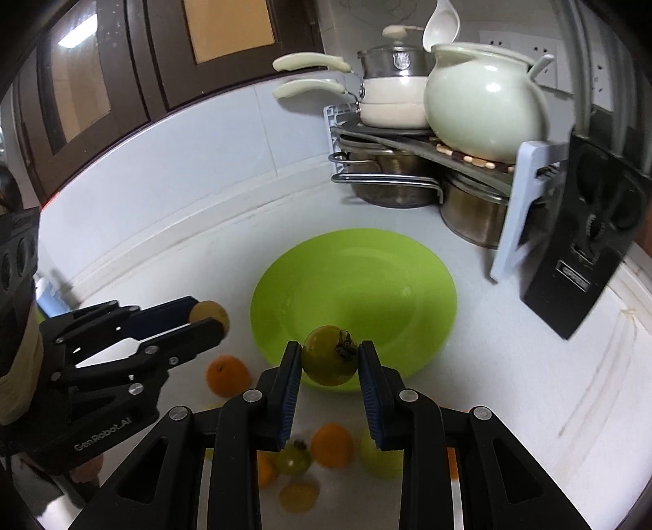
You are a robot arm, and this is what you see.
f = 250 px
**Tell me the distance between the camera and point 119,214. Reply in plain English.**
Approximately 36.6 cm.

**Straight-line distance, point 224,346 to point 139,326? Reply in plain English.**
I'd say 14.0 cm.

**What's the range from the camera to point 224,346? Reply in plain English.**
25.7 cm or so.

